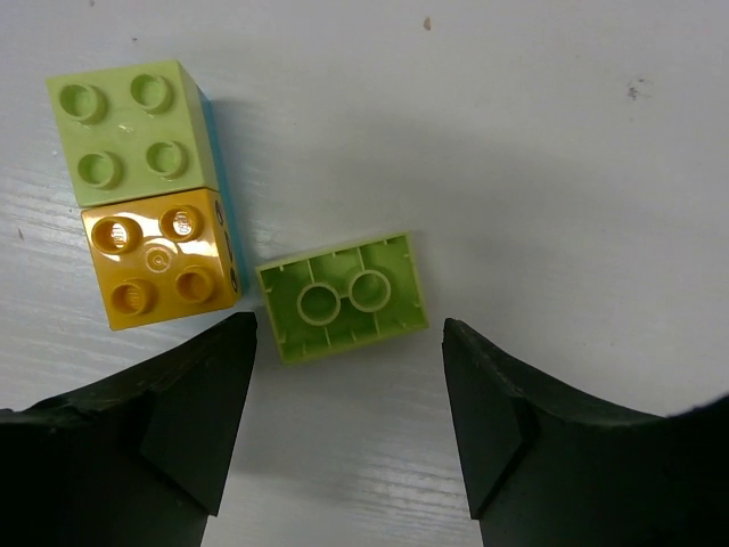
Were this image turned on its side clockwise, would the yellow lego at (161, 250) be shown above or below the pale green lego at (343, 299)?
Above.
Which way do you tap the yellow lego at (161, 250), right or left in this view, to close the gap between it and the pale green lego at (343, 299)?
Right.
